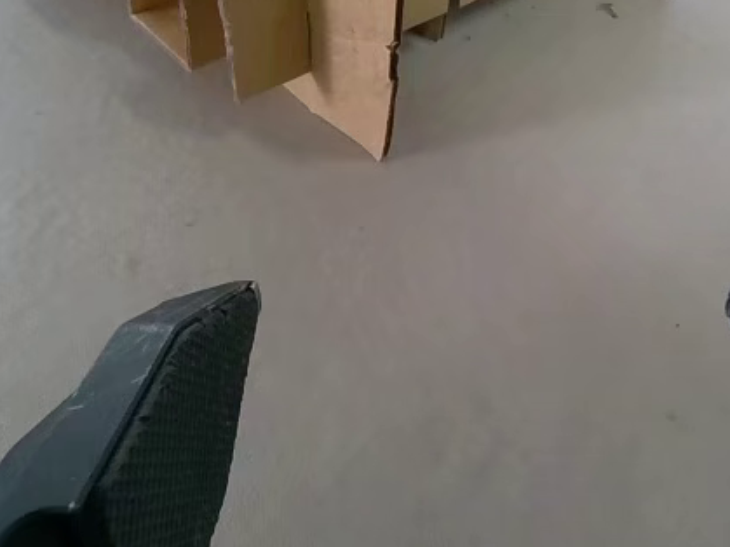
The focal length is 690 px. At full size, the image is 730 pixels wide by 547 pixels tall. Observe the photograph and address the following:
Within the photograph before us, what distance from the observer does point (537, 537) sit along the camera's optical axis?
4.69 inches

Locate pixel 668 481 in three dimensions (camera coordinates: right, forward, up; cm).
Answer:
(5.7, 12.4, -3.9)

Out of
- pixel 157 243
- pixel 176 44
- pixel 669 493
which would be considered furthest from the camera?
pixel 176 44

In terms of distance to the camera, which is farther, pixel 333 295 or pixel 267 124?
pixel 267 124

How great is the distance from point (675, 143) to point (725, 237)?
34 mm

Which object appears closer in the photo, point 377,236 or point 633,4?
point 377,236

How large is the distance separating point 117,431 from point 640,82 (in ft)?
0.604

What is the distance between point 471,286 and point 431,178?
34 mm

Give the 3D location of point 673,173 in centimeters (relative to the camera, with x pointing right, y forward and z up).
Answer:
(8.2, 17.5, 2.7)

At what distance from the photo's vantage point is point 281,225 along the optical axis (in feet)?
0.521

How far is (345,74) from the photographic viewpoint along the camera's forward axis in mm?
166

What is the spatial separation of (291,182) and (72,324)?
58mm

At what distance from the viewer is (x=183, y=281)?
14.9 cm

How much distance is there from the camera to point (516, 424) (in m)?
0.132

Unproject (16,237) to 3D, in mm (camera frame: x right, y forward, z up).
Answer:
(-75, 155, 8)

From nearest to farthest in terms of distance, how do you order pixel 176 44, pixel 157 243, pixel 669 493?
pixel 669 493
pixel 157 243
pixel 176 44

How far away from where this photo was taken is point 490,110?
0.187 meters

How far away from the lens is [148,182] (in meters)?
0.166

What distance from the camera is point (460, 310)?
0.480 ft

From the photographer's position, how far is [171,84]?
7.44 inches

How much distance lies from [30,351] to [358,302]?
2.53 inches

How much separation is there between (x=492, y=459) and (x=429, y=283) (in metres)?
0.041

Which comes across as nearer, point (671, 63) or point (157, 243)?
point (157, 243)
